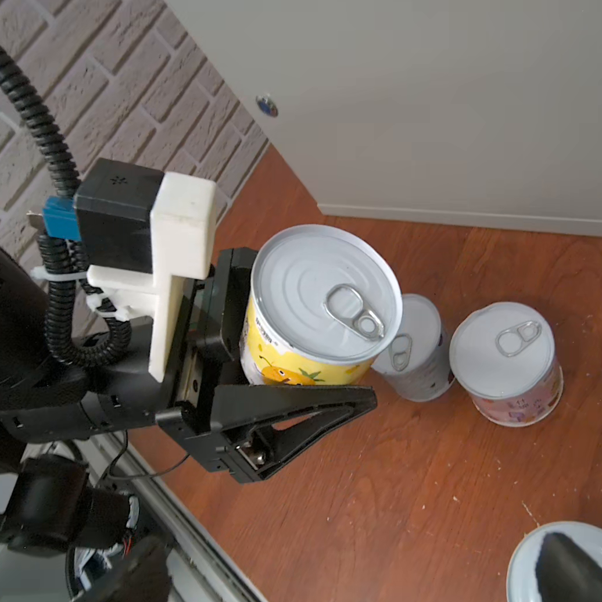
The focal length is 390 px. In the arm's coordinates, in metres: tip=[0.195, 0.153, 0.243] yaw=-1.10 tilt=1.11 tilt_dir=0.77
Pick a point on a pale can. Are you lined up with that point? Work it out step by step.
Pale can: pixel (414, 355)
Spot straight below the gripper: (504, 577)
Error right in the image ≈ -0.044 m
Error up in the image ≈ 0.154 m
Image right, in the arm's axes = (cos(yaw), sin(yaw)) = (cos(-1.10), sin(-1.10)) = (0.454, -0.891)
Image up, in the arm's axes = (-sin(yaw), cos(yaw)) = (0.891, 0.454)
Move = error right × image right + error up × image up = -0.044 × (0.454, -0.891) + 0.154 × (0.891, 0.454) = (0.117, 0.109) m
New position = tip + move = (0.195, 0.153) + (0.117, 0.109) = (0.312, 0.262) m
Length of the move = √(0.117² + 0.109²) = 0.160 m
Lined up (within 0.02 m)? 0.160 ≥ 0.02, so no
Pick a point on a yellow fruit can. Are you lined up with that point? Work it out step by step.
Yellow fruit can: pixel (318, 307)
Spot straight below the gripper: (504, 577)
Error right in the image ≈ -0.033 m
Error up in the image ≈ 0.099 m
Image right, in the arm's axes = (cos(yaw), sin(yaw)) = (cos(-1.10), sin(-1.10)) = (0.454, -0.891)
Image up, in the arm's axes = (-sin(yaw), cos(yaw)) = (0.891, 0.454)
Move = error right × image right + error up × image up = -0.033 × (0.454, -0.891) + 0.099 × (0.891, 0.454) = (0.073, 0.074) m
New position = tip + move = (0.195, 0.153) + (0.073, 0.074) = (0.268, 0.227) m
Length of the move = √(0.073² + 0.074²) = 0.104 m
Lined up (within 0.02 m)? 0.104 ≥ 0.02, so no
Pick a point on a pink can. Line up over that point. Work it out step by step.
Pink can: pixel (511, 366)
Spot straight below the gripper: (504, 577)
Error right in the image ≈ 0.029 m
Error up in the image ≈ 0.123 m
Image right, in the arm's axes = (cos(yaw), sin(yaw)) = (cos(-1.10), sin(-1.10)) = (0.454, -0.891)
Image up, in the arm's axes = (-sin(yaw), cos(yaw)) = (0.891, 0.454)
Move = error right × image right + error up × image up = 0.029 × (0.454, -0.891) + 0.123 × (0.891, 0.454) = (0.123, 0.030) m
New position = tip + move = (0.195, 0.153) + (0.123, 0.030) = (0.318, 0.183) m
Length of the move = √(0.123² + 0.030²) = 0.127 m
Lined up already (within 0.02 m)? 0.127 ≥ 0.02, so no
